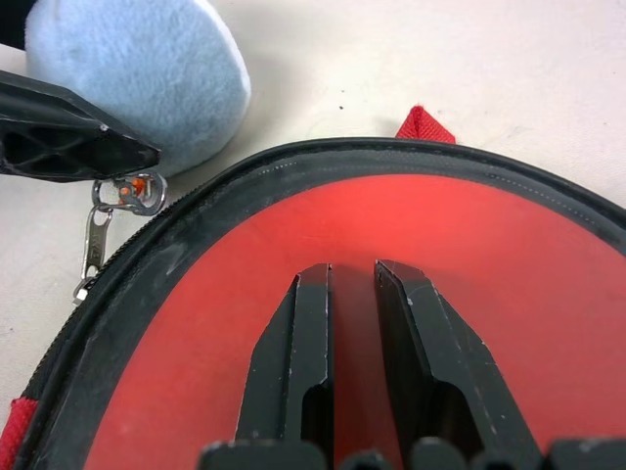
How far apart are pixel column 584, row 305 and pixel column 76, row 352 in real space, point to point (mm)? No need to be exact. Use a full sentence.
The distance from pixel column 584, row 305 to pixel column 76, row 352 is 132mm.
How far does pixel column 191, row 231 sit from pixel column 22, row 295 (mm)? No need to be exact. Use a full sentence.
Going straight from pixel column 22, row 295 to pixel column 191, row 231 covers 74mm.
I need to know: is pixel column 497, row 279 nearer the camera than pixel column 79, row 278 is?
yes
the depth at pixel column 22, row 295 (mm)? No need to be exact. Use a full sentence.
The distance between the camera and pixel column 22, row 295 comes out to 135mm.
